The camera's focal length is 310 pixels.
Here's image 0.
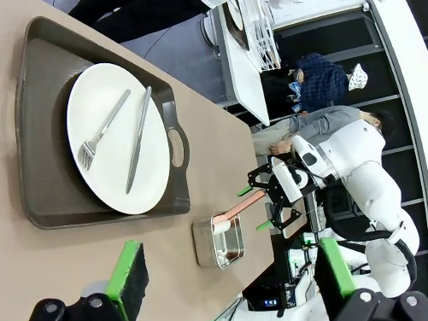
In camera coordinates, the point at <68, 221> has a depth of 0.37 meters.
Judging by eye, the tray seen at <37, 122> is 0.36 meters from the camera.
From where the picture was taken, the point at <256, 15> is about 1.89 meters away.
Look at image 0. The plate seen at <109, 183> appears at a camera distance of 0.46 meters.
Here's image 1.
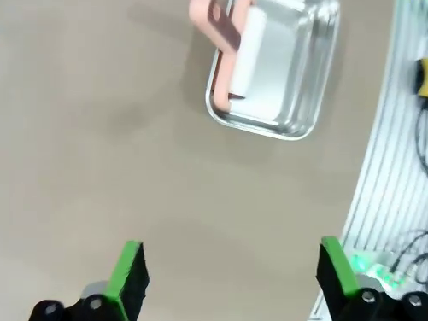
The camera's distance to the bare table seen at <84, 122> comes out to 0.36 meters.
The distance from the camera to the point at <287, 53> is 0.37 meters.
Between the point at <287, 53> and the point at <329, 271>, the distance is 0.31 meters.
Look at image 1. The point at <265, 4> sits 0.35 meters from the camera.
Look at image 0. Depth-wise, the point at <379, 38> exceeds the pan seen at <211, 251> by 3.62 meters.
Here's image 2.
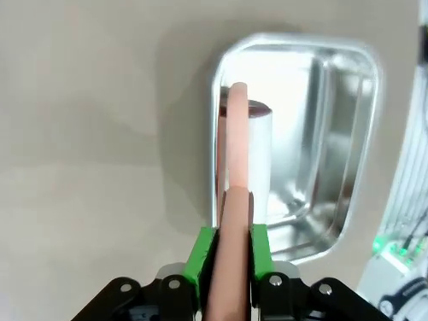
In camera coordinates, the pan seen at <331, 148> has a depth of 0.27 meters.
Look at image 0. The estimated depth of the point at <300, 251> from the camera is 2.20 meters.
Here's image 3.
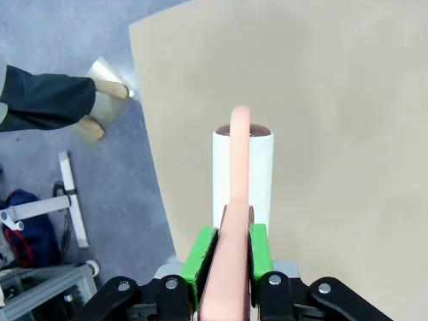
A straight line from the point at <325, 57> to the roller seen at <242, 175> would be 0.28 meters long.
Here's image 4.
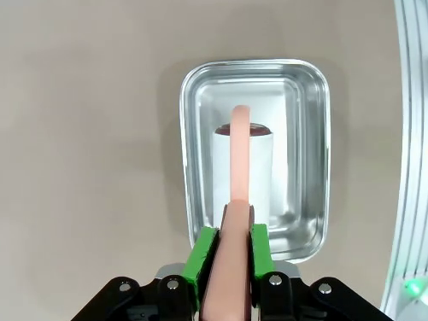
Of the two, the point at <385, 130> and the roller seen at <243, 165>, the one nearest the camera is the roller seen at <243, 165>.
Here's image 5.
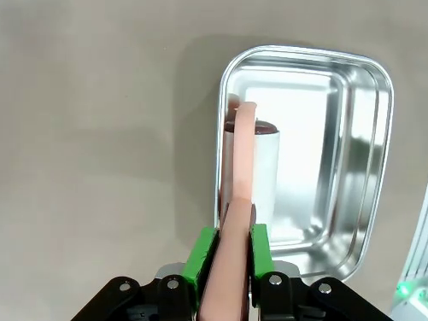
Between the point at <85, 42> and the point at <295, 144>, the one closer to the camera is the point at <85, 42>.
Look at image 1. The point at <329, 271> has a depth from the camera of 0.12 meters.
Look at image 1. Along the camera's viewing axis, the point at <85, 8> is 0.33 meters out.
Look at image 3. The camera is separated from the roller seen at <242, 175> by 0.19 meters.
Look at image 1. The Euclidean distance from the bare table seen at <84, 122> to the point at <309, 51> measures 0.30 meters.
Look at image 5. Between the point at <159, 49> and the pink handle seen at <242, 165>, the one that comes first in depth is the pink handle seen at <242, 165>.
